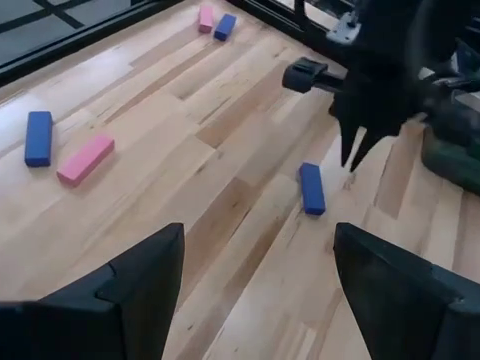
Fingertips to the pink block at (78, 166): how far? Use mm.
Looks like 324 mm.
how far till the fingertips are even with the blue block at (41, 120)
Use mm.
298 mm in the pointing direction.
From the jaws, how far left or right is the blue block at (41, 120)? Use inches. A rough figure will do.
About 10 in left.
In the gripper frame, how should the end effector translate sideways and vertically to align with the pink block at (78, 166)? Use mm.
The gripper should go 189 mm left and 53 mm down.
